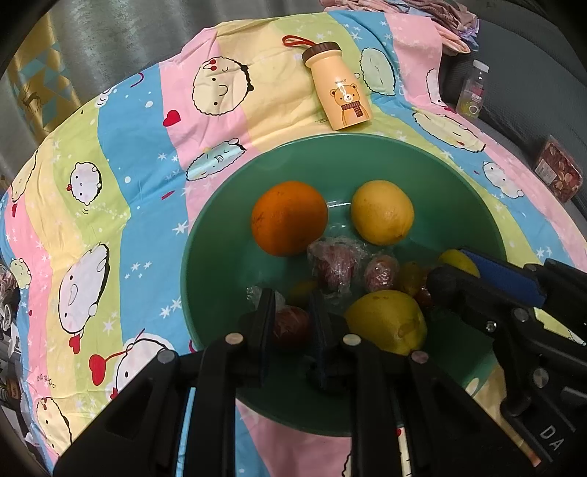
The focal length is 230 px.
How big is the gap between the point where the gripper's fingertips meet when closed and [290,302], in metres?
0.043

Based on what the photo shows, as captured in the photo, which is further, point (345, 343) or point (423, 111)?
point (423, 111)

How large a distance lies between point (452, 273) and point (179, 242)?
256mm

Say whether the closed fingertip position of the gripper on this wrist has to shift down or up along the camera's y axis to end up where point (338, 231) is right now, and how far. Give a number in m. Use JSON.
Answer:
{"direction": "up", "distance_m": 0.043}

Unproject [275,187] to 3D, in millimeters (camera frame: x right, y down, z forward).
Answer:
(-15, -41, 171)

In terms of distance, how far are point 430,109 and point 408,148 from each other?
36.9cm

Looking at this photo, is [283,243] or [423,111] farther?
[423,111]

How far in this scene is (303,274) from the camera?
0.188m

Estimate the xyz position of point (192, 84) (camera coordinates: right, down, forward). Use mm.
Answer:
(-148, -227, 245)

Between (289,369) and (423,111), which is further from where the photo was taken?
(423,111)

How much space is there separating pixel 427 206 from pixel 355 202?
6.5 cm

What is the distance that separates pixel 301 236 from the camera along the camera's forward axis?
17.4 cm

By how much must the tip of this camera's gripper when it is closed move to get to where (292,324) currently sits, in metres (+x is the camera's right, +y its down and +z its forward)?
(-0.001, 0.023, 0.016)

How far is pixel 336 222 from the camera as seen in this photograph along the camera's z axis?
20.7cm

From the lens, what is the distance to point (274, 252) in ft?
0.594

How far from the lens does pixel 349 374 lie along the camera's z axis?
67 millimetres

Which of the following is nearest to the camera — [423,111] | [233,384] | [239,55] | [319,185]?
[233,384]

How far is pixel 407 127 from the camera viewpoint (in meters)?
0.309

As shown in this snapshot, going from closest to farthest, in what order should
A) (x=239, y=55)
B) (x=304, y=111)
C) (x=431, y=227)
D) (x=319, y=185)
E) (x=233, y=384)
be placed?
(x=233, y=384), (x=431, y=227), (x=319, y=185), (x=239, y=55), (x=304, y=111)

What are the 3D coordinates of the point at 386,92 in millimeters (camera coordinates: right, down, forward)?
(182, -294, 352)

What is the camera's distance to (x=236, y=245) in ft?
0.576

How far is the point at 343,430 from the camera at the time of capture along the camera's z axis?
69mm

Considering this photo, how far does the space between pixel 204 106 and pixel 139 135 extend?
111mm

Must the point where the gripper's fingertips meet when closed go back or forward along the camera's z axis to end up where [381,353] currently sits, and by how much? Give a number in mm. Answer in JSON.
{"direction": "back", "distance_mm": 58}

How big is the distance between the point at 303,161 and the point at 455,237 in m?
0.142

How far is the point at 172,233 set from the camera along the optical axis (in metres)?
0.247

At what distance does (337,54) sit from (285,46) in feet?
0.289
